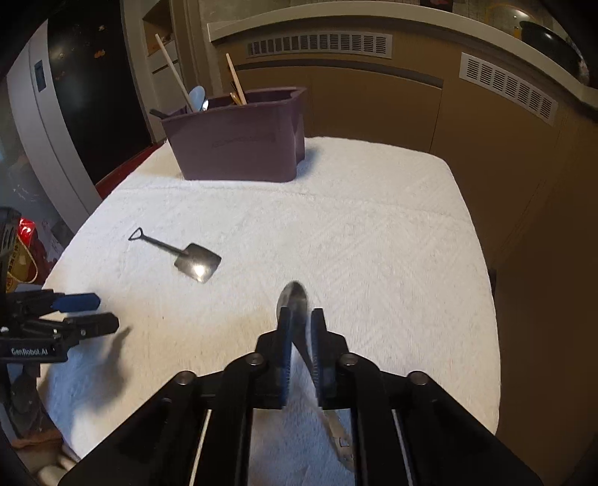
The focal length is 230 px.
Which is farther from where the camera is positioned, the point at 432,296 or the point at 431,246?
the point at 431,246

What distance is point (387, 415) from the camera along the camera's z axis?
0.160 ft

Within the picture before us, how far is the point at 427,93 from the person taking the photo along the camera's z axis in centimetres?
43.9

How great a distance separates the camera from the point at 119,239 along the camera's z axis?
0.778 feet

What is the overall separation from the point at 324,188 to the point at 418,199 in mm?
114

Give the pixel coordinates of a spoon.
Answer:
(295,298)

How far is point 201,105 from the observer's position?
26.1 centimetres

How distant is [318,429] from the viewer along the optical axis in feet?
0.374

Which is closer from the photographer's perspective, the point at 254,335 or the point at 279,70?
the point at 254,335

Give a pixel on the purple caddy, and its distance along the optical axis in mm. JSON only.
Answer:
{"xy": [235, 146], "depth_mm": 245}

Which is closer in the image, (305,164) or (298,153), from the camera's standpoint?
(298,153)

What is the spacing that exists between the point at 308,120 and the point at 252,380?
2.858 feet

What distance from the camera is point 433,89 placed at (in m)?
0.418

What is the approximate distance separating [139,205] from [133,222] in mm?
40

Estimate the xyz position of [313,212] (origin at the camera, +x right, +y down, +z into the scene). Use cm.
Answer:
(1.4, -4.3, 23.7)

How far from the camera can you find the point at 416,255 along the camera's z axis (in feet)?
0.636

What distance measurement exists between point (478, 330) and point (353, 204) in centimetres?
17.8

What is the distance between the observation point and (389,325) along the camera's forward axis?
0.515 feet

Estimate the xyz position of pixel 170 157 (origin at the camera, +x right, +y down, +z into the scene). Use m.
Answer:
(-0.254, -0.190, 0.375)
